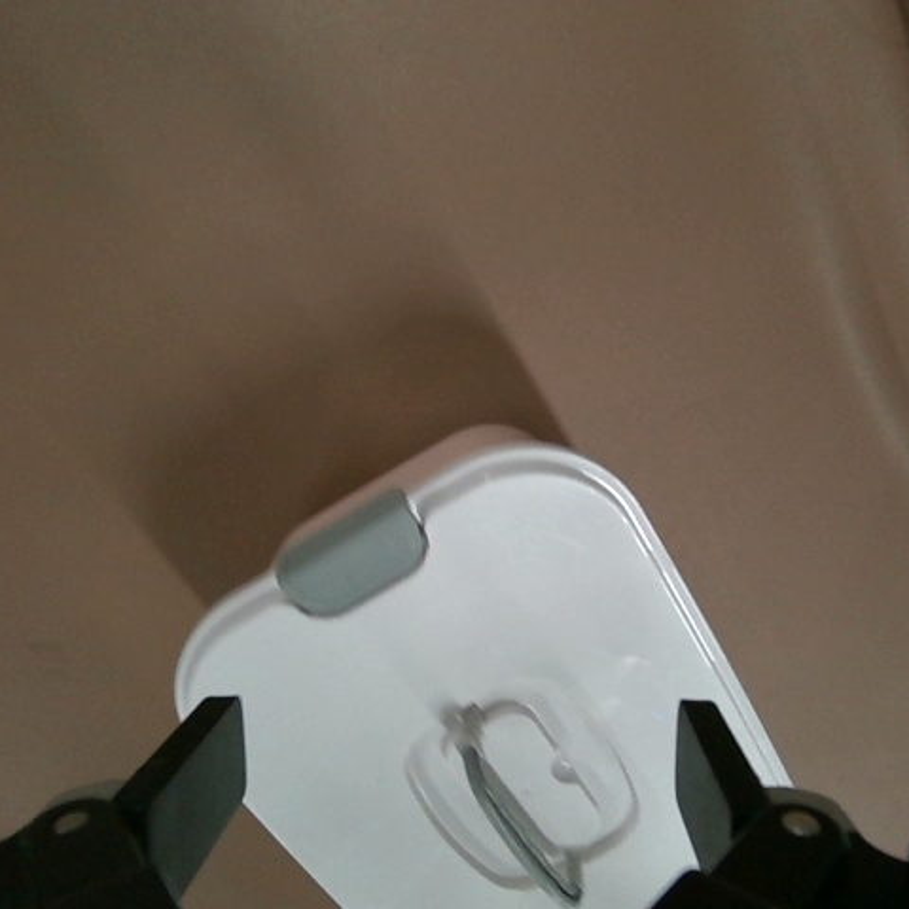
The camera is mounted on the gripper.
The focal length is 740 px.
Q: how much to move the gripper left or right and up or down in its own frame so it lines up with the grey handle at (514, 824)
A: To center the grey handle at (514, 824) on the tool axis, the gripper moves 1.4 centimeters to the right and 12.7 centimeters down.
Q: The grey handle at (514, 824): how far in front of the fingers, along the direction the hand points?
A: About 17.5 centimeters, forward only.
